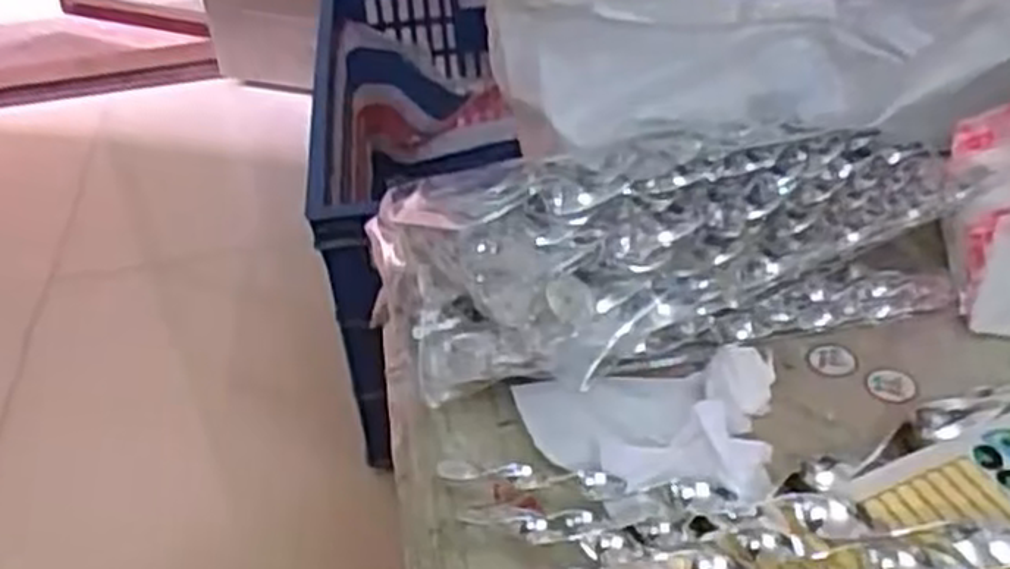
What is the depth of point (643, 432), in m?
0.505
